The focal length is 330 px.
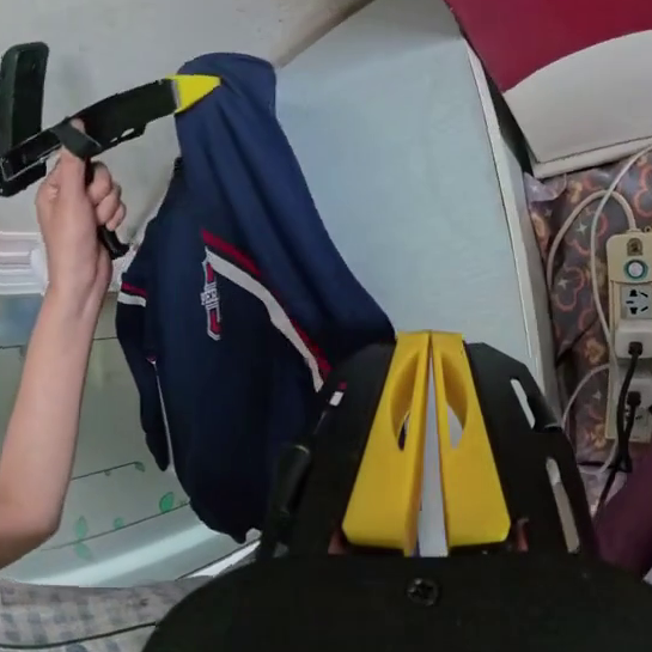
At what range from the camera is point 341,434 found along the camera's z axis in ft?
0.265

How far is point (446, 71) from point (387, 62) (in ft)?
0.219

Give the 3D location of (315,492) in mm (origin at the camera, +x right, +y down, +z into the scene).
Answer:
(-4, 36, 69)

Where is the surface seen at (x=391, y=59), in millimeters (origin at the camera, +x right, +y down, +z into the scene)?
(42, -242, 245)

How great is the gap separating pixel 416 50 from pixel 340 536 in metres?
0.333

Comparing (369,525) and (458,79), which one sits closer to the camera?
(369,525)

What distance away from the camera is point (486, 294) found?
0.205 metres

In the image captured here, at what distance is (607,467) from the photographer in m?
0.320

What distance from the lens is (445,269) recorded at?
225 millimetres

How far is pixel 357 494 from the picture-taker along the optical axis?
6.6 centimetres

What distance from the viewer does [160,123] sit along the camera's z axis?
42.6 cm

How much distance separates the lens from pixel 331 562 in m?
0.050

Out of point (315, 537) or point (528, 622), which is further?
point (315, 537)

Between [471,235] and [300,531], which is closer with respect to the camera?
[300,531]

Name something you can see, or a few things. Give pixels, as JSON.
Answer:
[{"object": "sweatshirt", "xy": [232, 308]}, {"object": "power strip", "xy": [633, 308]}]

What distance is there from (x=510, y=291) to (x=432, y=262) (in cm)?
6.2

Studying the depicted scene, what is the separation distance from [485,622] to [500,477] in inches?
1.28

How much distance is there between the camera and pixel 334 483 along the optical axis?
70 millimetres
